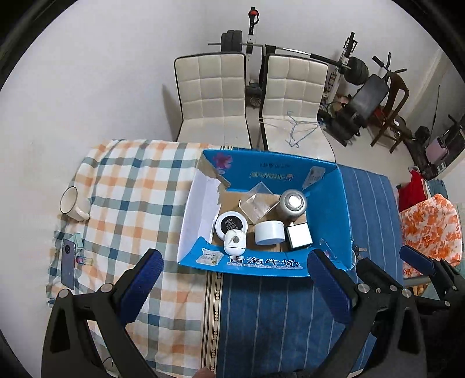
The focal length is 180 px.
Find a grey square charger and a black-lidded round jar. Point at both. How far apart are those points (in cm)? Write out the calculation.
Grey square charger: at (299, 235), depth ≈ 38.1 cm
Black-lidded round jar: at (230, 224), depth ≈ 40.0 cm
Gap across the image ≈ 15.8 cm
Depth gap = 40.0 − 38.1 = 1.9 cm
Distance = √(gap across the image² + depth gap²) = √(15.8² + 1.9²) = 15.9 cm
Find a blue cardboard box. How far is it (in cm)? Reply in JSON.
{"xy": [261, 266], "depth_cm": 31.5}
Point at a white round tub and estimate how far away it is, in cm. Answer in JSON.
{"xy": [270, 232], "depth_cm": 36.0}
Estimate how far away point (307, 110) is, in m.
1.002
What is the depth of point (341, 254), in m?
0.311
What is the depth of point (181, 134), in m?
0.982
